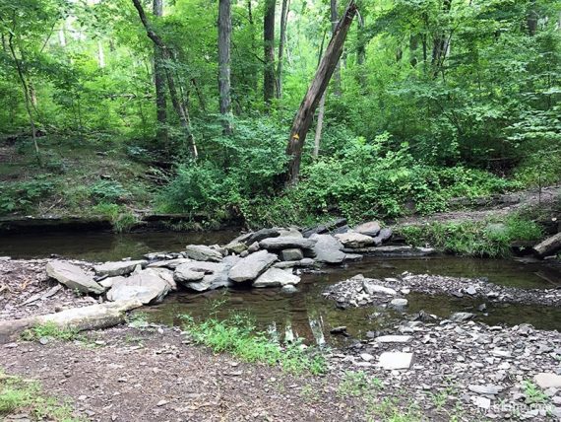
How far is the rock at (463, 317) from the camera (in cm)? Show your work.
Edge pixels: (449, 316), (473, 316)
True size: about 35.0 cm
Size in pixels = 473 - 449 = 24 px
Focal length: about 420 px
Distance from the camera = focal length * true size / size in pixels = 420 * 35.0 / 24 = 612.5 cm
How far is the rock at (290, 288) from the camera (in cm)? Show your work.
Edge pixels: (281, 289), (296, 288)
True size: about 29.0 cm
Size in pixels = sqrt((296 - 281)^2 + (289 - 288)^2) = 15 px
Distance from the camera = focal length * true size / size in pixels = 420 * 29.0 / 15 = 812.0 cm
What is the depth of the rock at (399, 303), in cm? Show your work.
Edge pixels: (389, 302), (407, 303)
True size: about 29.6 cm
Size in pixels = sqrt((407 - 389)^2 + (303 - 302)^2) = 18 px
Distance from the camera = focal length * true size / size in pixels = 420 * 29.6 / 18 = 690.7 cm
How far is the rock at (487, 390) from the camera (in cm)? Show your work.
Edge pixels: (468, 388), (502, 389)
True size: about 33.0 cm
Size in pixels = sqrt((502 - 468)^2 + (389 - 388)^2) = 34 px
Distance from the camera = focal length * true size / size in pixels = 420 * 33.0 / 34 = 407.6 cm
